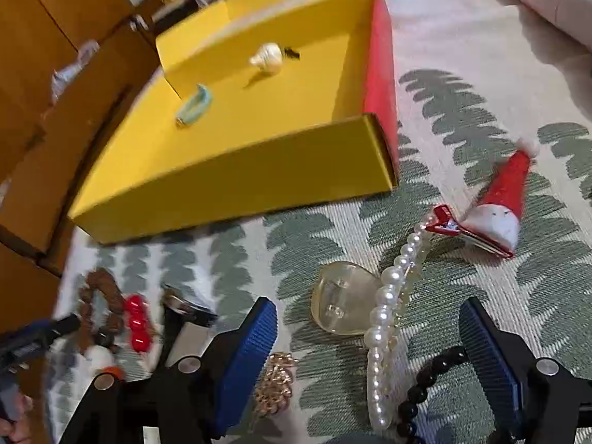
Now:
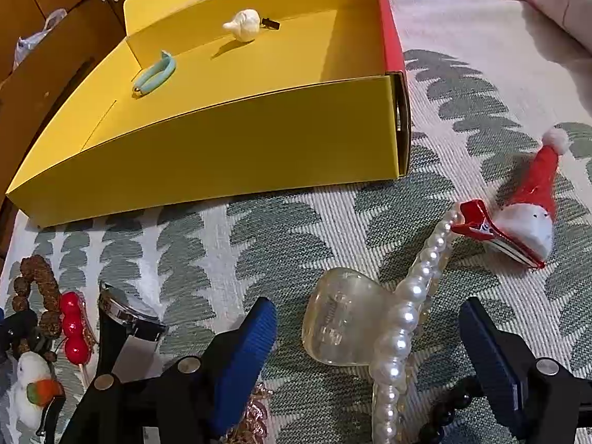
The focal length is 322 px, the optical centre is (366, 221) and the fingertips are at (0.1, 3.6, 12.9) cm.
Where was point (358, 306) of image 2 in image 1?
[355, 291]
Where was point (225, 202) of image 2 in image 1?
[261, 216]
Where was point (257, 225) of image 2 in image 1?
[286, 232]
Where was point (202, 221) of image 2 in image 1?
[244, 231]
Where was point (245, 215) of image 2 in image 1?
[277, 226]
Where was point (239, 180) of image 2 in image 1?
[269, 200]
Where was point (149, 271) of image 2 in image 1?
[203, 274]
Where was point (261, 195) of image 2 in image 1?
[289, 209]
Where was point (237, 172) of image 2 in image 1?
[268, 195]
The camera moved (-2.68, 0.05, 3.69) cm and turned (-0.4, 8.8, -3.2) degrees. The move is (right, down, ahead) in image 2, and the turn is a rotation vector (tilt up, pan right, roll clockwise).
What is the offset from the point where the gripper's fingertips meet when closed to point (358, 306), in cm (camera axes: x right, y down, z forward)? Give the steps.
Match in image 1: (355, 291)
Lens distortion: small
Corrected for the turn = (355, 291) rotated by (0.4, -8.8, 3.2) degrees = (301, 288)
Shift in x = 301 - 358 = -57 px
Pixels from centre = 301 - 366 = -65 px
Depth = (focal length * move right - pixels from centre * move ahead) / shift = (322 * (-2.68) - (-65) * 3.69) / (-57) = (-862.96 - (-239.85)) / (-57) = -623.11 / (-57) = 10.9 cm
Right of the camera = (x - centre x) * depth / focal length = (358 - 366) * 10.9 / 322 = -0.3 cm
Down from the camera = (y - centre y) * depth / focal length = (306 - 221) * 10.9 / 322 = 2.9 cm
From the fingertips = (right, down, depth) - fingertips = (-0.3, 2.9, 10.9) - (0.1, 3.6, 12.9) = (-0.4, -0.7, -2.0) cm
Is that point where the fingertips would close? maybe
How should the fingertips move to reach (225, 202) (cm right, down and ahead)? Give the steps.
Match in image 1: (261, 216)
Lens distortion: too large to triangulate
Depth ~ 15.9 cm
Right of the camera ~ -7.5 cm
Down from the camera ~ -1.0 cm
From the fingertips = (right, down, depth) - fingertips = (-7.5, -1.0, 15.9) - (0.1, 3.6, 12.9) = (-7.6, -4.6, 3.0) cm
Is that point where the fingertips would close? no
